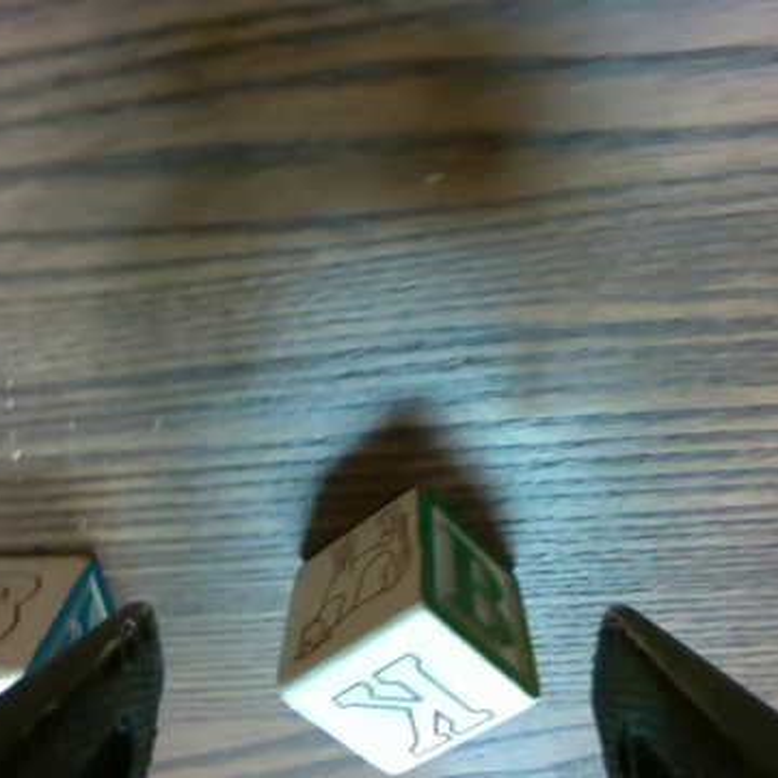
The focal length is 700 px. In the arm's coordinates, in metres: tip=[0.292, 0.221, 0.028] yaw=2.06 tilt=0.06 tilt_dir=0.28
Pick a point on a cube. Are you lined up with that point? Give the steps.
Cube: pixel (407, 658)
Spot straight below the gripper: (374, 572)
Error right in the image ≈ 0.005 m
Error up in the image ≈ -0.010 m
Image right, in the arm's axes = (cos(yaw), sin(yaw)) = (cos(2.06), sin(2.06)) = (-0.470, 0.883)
Image up, in the arm's axes = (-sin(yaw), cos(yaw)) = (-0.883, -0.470)
Move = error right * image right + error up * image up = 0.005 * (-0.470, 0.883) + (-0.010) * (-0.883, -0.470) = (0.006, 0.009) m
New position = tip + move = (0.292, 0.221) + (0.006, 0.009) = (0.298, 0.230) m
Length of the move = sqrt(0.006^2 + 0.009^2) = 0.011 m
Lined up (within 0.02 m)? 0.011 < 0.02, so yes
